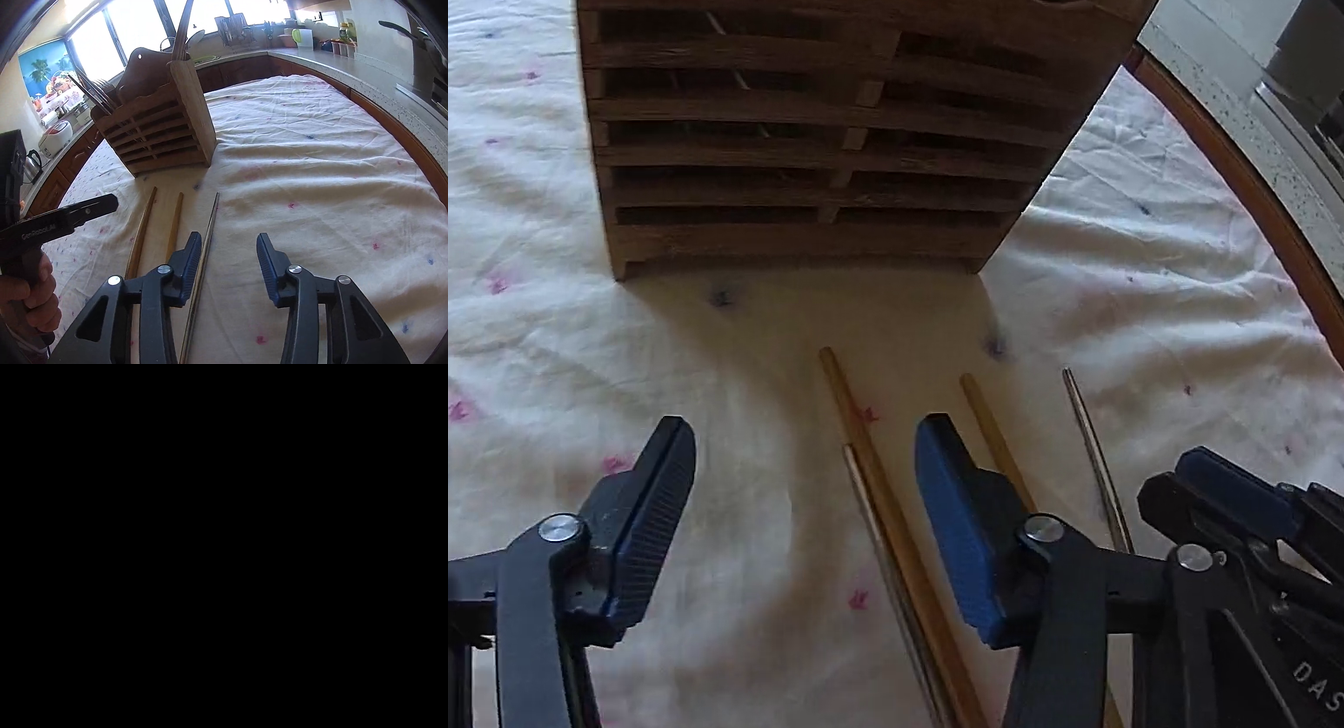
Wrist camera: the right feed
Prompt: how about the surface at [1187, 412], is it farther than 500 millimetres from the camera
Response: no

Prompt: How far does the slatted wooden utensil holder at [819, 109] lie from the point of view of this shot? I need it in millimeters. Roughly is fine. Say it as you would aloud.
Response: one hundred twenty-two millimetres

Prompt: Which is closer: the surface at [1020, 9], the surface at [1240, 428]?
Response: the surface at [1020, 9]

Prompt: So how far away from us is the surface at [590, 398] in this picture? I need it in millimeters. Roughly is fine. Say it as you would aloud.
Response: one hundred thirty-six millimetres

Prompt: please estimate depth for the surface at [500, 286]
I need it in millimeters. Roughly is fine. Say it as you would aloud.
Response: one hundred thirty-eight millimetres

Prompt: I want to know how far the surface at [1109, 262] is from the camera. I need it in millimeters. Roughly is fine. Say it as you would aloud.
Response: two hundred forty-six millimetres

